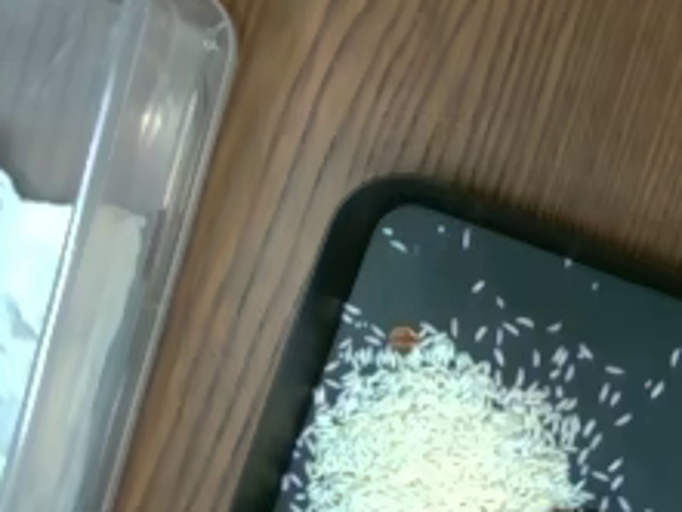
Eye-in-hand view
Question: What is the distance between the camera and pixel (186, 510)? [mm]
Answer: The camera is 386 mm from pixel (186, 510).

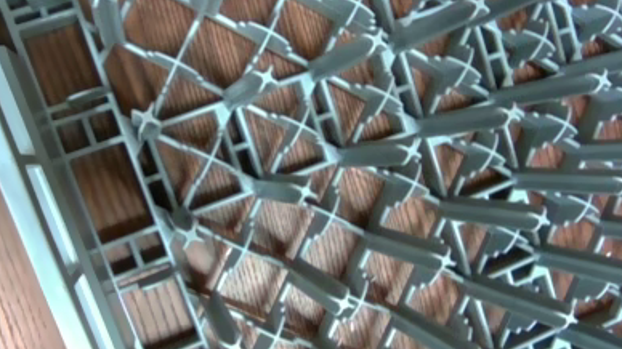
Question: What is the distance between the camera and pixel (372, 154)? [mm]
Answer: The camera is 298 mm from pixel (372, 154).

